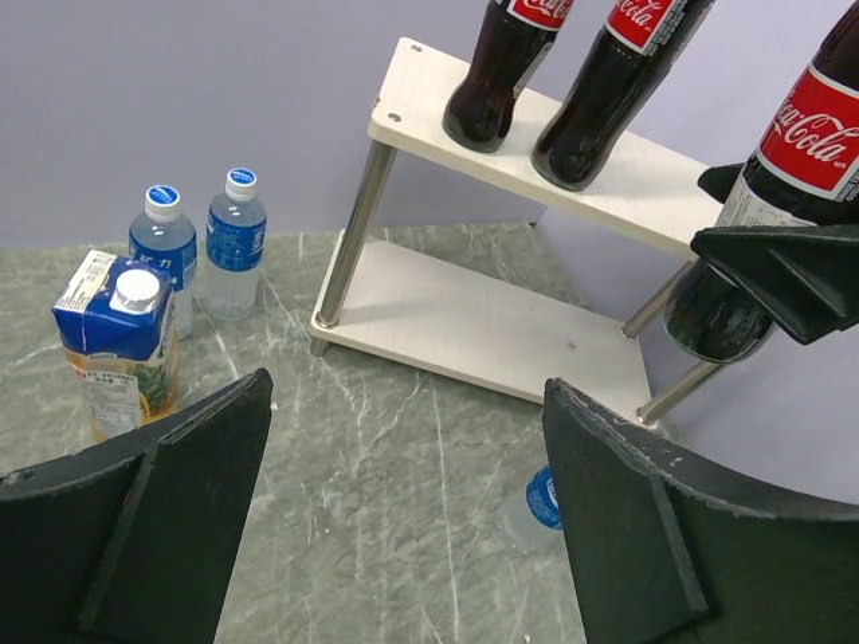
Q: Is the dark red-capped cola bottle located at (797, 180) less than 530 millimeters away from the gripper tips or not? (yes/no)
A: yes
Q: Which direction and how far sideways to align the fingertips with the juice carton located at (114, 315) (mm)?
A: left by 224 millimeters
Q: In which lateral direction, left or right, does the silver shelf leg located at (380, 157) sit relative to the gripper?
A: left
